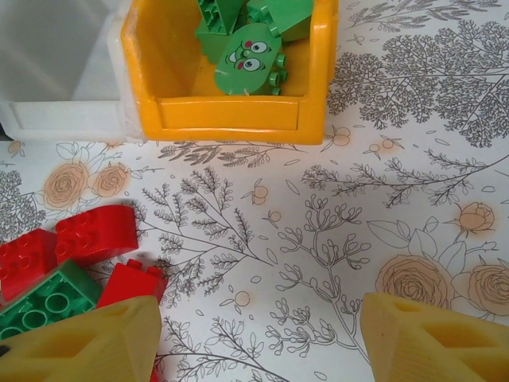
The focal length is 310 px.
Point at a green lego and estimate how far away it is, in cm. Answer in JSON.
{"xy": [251, 64], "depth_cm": 21.0}
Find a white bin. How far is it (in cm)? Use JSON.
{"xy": [62, 95], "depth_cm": 27.3}
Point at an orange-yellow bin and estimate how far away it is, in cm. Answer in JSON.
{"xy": [183, 107], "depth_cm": 19.4}
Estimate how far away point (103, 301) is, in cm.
18.7
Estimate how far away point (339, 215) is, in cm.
19.4
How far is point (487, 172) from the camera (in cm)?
18.6
